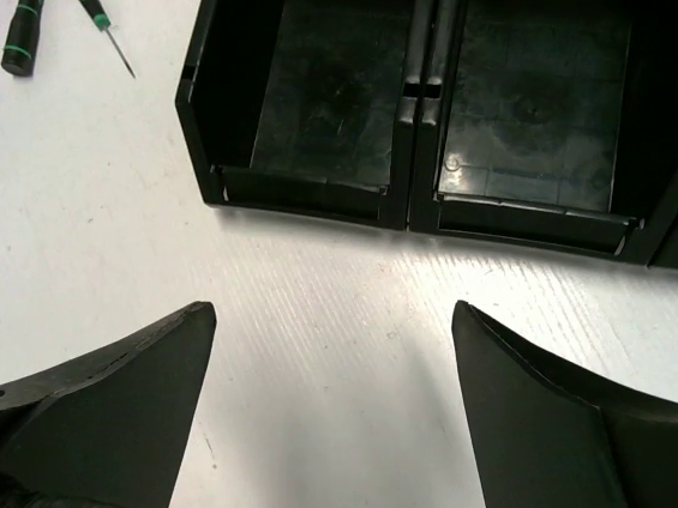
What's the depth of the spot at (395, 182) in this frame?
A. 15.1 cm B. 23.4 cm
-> B
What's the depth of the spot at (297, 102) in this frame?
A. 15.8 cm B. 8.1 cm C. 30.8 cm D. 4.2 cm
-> C
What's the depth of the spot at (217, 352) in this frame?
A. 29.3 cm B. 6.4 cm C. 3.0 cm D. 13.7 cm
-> A
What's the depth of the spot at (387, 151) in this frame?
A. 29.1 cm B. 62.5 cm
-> A
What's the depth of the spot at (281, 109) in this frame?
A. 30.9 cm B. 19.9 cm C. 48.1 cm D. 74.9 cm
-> A
